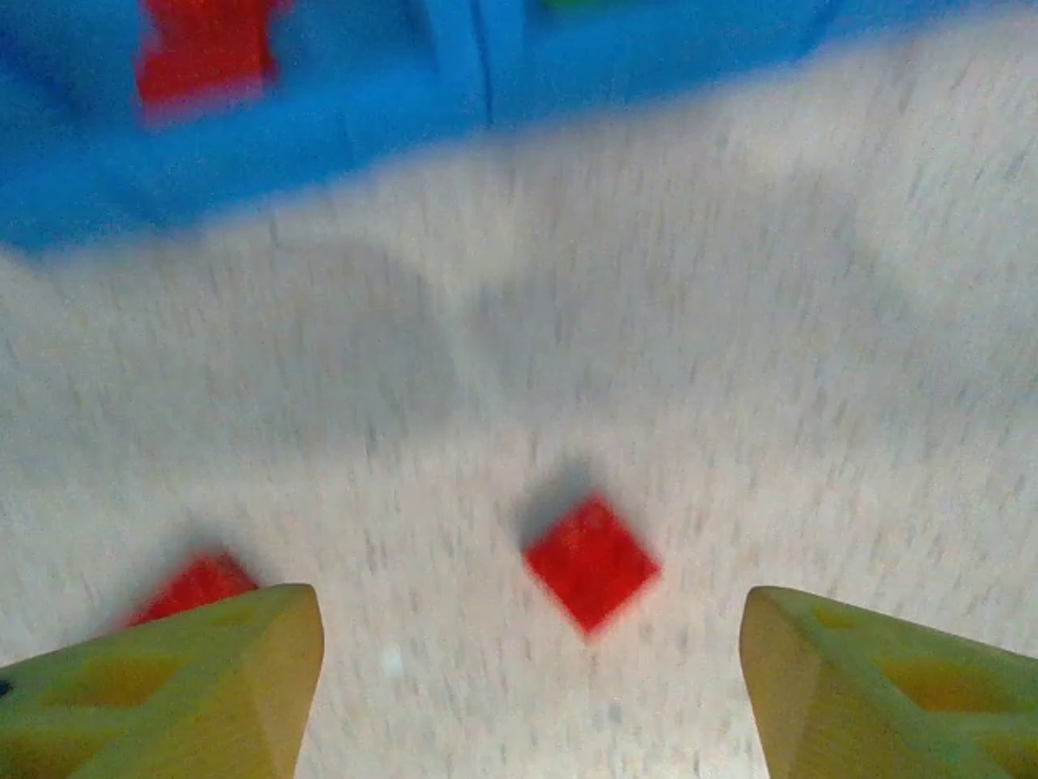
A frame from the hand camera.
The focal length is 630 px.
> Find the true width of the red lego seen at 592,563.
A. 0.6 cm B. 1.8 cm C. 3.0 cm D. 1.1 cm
C.
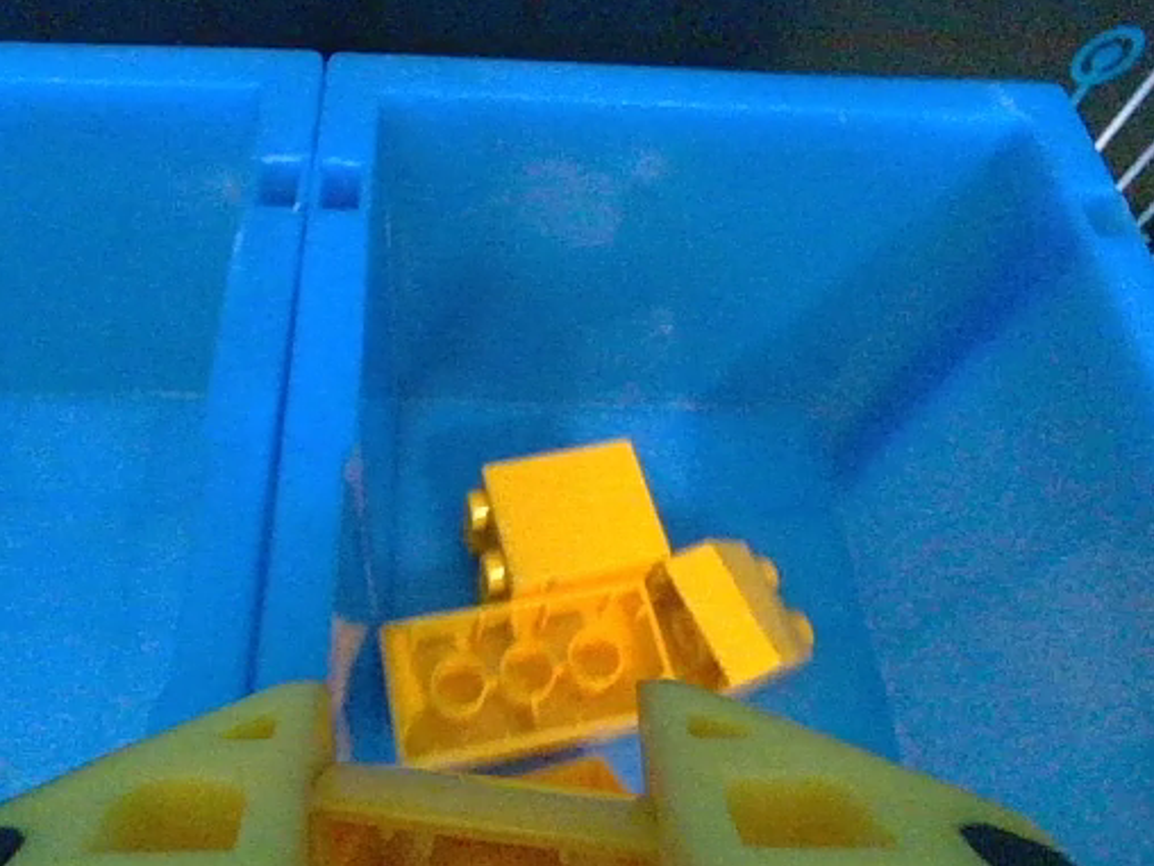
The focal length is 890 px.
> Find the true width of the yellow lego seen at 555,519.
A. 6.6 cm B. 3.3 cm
B.
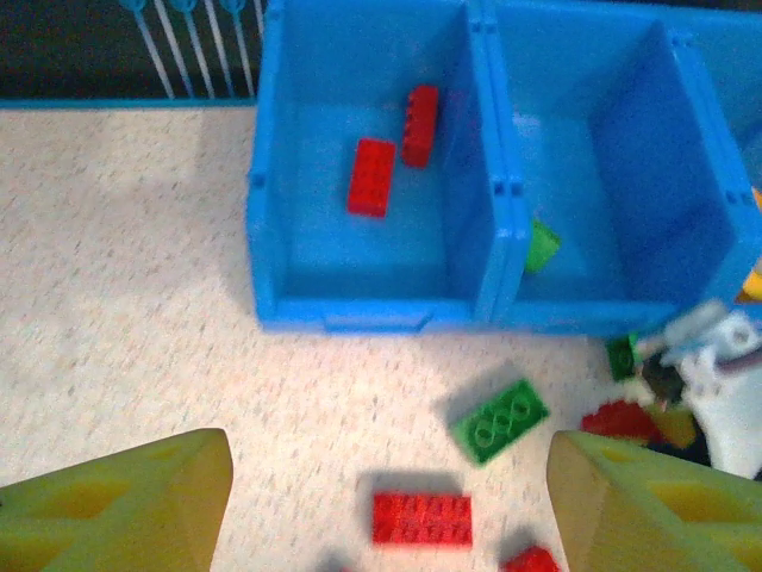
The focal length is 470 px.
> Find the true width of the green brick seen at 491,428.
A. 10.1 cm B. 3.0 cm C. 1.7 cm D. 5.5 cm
B.
